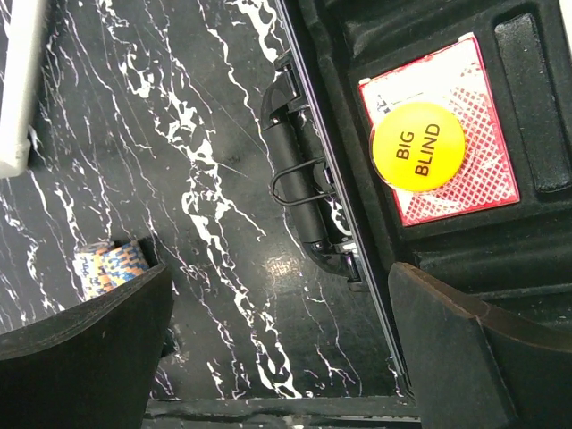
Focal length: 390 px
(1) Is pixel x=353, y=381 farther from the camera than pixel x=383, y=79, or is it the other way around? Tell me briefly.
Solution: Pixel x=353, y=381 is the farther one.
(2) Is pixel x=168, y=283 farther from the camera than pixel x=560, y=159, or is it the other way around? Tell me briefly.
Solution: Pixel x=560, y=159 is the farther one.
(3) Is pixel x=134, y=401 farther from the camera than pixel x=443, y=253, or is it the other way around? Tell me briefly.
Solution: Pixel x=443, y=253 is the farther one.
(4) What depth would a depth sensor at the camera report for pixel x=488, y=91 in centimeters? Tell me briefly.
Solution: Looks like 20.0 cm.
